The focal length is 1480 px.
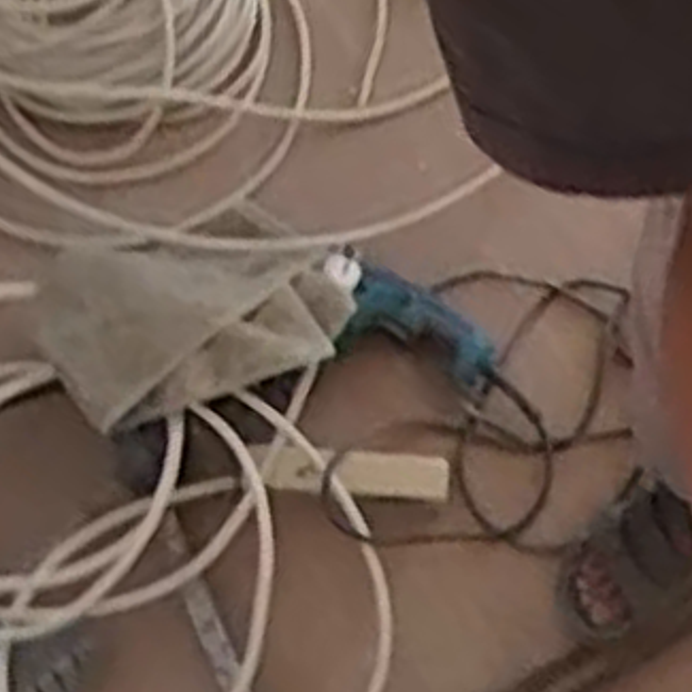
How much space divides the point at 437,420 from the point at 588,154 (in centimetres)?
105.5

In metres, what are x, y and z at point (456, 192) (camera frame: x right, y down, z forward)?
(0.115, -0.157, 1.542)

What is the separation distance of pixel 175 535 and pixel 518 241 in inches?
18.53

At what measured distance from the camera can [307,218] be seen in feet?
5.084

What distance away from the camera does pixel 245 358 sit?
4.757 feet

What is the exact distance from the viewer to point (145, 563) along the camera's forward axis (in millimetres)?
1398

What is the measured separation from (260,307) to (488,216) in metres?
0.262

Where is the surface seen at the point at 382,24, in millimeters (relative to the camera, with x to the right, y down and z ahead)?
(42, -354, 1681)

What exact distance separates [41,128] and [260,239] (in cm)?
30.5

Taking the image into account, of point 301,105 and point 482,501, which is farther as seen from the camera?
point 301,105

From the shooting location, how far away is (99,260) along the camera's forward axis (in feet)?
5.124

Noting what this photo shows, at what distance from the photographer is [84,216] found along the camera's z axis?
1683 mm

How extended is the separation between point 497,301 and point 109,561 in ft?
1.554

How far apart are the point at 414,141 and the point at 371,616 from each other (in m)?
0.503

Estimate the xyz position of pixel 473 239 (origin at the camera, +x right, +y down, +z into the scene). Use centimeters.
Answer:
(13.3, -11.0, 154.1)

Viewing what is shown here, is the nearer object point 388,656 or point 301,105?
point 388,656

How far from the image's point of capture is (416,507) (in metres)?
1.461

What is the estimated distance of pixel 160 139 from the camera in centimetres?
165.9

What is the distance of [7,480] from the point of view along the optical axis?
1.444 metres

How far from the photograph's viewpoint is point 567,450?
1485 mm
